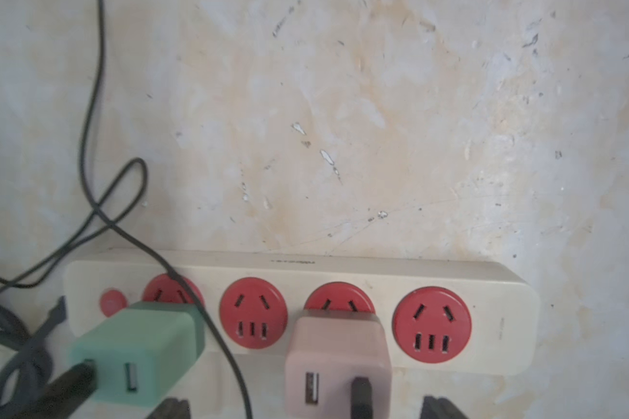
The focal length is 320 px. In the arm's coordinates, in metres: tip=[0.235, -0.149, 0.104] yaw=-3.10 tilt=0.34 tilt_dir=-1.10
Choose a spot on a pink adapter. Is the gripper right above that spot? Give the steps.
Pink adapter: at (337, 348)
Spot straight below the gripper: (305, 355)
Gap right in the picture ≈ 0.012 m
Gap up in the picture ≈ 0.001 m
Picture right, in the arm's axes = (cos(yaw), sin(yaw)) = (cos(-3.10), sin(-3.10)) = (-0.999, -0.042)
Picture up, in the arm's axes = (-sin(yaw), cos(yaw)) = (0.042, -0.999)
Move = gap right × picture right + gap up × picture up = 0.012 × (-0.999, -0.042) + 0.001 × (0.042, -0.999) = (-0.012, -0.002) m
Target = tip + move = (0.235, -0.149) + (-0.012, -0.002) = (0.223, -0.151) m
Length of the move = √((-0.012)² + (-0.002)²) = 0.012 m
Lined up (within 0.02 m)? 0.012 < 0.02, so yes
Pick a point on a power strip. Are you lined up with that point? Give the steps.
Power strip: at (108, 280)
Spot straight below the gripper: (305, 355)
Gap right in the picture ≈ -0.113 m
Gap up in the picture ≈ 0.010 m
Picture right, in the arm's axes = (cos(yaw), sin(yaw)) = (cos(-3.10), sin(-3.10)) = (-0.999, -0.042)
Picture up, in the arm's axes = (-sin(yaw), cos(yaw)) = (0.042, -0.999)
Move = gap right × picture right + gap up × picture up = -0.113 × (-0.999, -0.042) + 0.010 × (0.042, -0.999) = (0.113, -0.005) m
Target = tip + move = (0.235, -0.149) + (0.113, -0.005) = (0.348, -0.154) m
Length of the move = √(0.113² + (-0.005)²) = 0.113 m
Lined up (within 0.02 m)? 0.113 ≥ 0.02, so no
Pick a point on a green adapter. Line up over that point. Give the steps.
Green adapter: at (144, 346)
Spot straight below the gripper: (305, 355)
Gap right in the picture ≈ -0.063 m
Gap up in the picture ≈ 0.002 m
Picture right, in the arm's axes = (cos(yaw), sin(yaw)) = (cos(-3.10), sin(-3.10)) = (-0.999, -0.042)
Picture up, in the arm's axes = (-sin(yaw), cos(yaw)) = (0.042, -0.999)
Move = gap right × picture right + gap up × picture up = -0.063 × (-0.999, -0.042) + 0.002 × (0.042, -0.999) = (0.063, 0.001) m
Target = tip + move = (0.235, -0.149) + (0.063, 0.001) = (0.298, -0.148) m
Length of the move = √(0.063² + 0.001²) = 0.063 m
Lined up before the move (within 0.02 m)? 0.063 ≥ 0.02, so no
